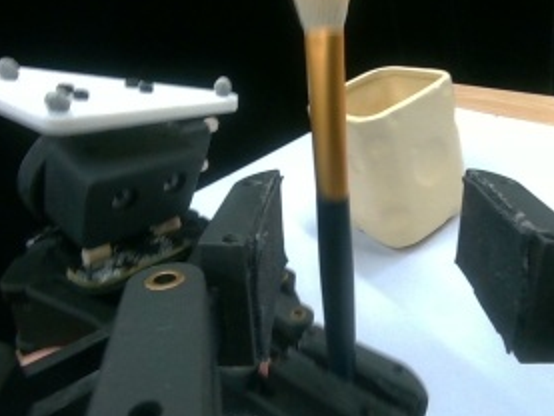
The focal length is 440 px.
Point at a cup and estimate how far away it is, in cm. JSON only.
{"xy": [405, 155], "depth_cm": 28.2}
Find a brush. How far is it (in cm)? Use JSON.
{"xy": [315, 3], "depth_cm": 8.5}
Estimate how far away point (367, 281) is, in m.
0.312
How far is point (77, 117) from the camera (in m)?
0.124
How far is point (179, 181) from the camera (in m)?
0.159
